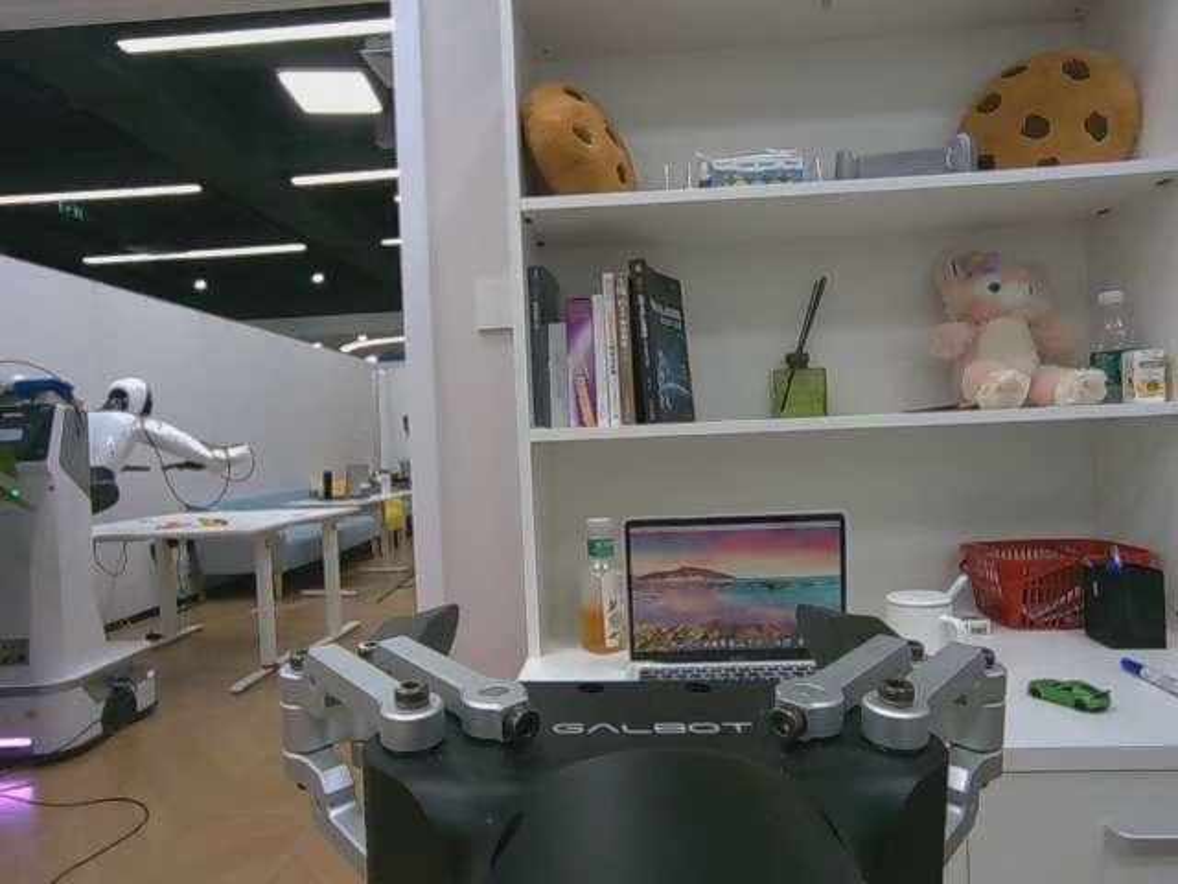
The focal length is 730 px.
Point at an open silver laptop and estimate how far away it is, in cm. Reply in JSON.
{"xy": [737, 586], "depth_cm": 99.8}
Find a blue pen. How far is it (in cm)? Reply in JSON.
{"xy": [1151, 676], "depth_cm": 90.2}
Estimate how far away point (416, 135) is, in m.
1.339
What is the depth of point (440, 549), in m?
1.356
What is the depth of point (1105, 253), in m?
1.213
